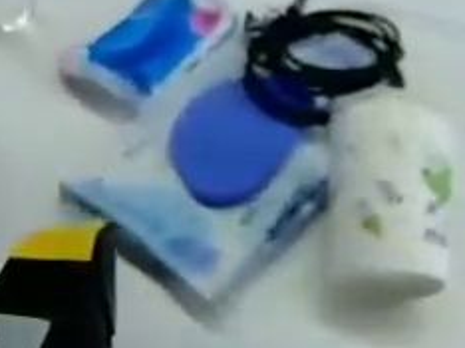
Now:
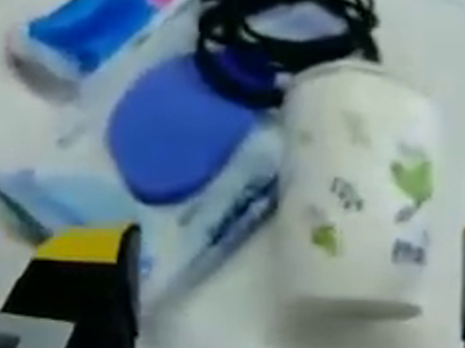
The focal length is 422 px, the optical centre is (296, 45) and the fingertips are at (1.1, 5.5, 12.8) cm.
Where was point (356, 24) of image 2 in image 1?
[384, 55]
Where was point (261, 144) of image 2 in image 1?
[306, 157]
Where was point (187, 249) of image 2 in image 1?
[248, 245]
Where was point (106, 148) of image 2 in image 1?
[168, 159]
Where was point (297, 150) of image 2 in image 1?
[344, 160]
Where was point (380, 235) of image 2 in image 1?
[414, 225]
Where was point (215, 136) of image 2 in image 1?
[266, 150]
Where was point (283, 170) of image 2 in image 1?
[331, 177]
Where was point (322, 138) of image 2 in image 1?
[368, 150]
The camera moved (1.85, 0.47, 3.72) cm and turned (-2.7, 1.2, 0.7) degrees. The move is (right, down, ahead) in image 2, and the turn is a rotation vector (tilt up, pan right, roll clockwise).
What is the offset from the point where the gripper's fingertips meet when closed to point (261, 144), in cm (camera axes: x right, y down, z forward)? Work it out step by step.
Same point in image 1: (306, 157)
Lens distortion: small
Corrected for the turn = (306, 157) rotated by (2.7, -1.2, -0.7) degrees = (298, 136)
Shift in x = 298 − 261 = 37 px
Pixels from centre = 298 − 296 = 2 px
Depth = (focal length × move right − pixels from centre × move ahead) / shift = (422 × 1.85 − 2 × 3.72) / 37 = (780.7 − 7.44) / 37 = 773.26 / 37 = 20.9 cm
Right of the camera = (x − centre x) × depth / focal length = (261 − 296) × 20.9 / 422 = -1.7 cm
Down from the camera = (y − centre y) × depth / focal length = (144 − 45) × 20.9 / 422 = 4.9 cm
From the fingertips = (right, down, depth) − fingertips = (-1.7, 4.9, 20.9) − (1.1, 5.5, 12.8) = (-2.8, -0.6, 8.1) cm
Between the fingers? no
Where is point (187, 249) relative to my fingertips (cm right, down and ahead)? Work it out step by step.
Same point in image 1: (248, 245)
Lens distortion: too large to triangulate
Estimated depth ≈ 15.3 cm
Right of the camera ≈ -4.4 cm
Down from the camera ≈ 8.3 cm
From the fingertips = (right, down, depth) − fingertips = (-4.4, 8.3, 15.3) − (1.1, 5.5, 12.8) = (-5.5, 2.8, 2.5) cm
Between the fingers? no
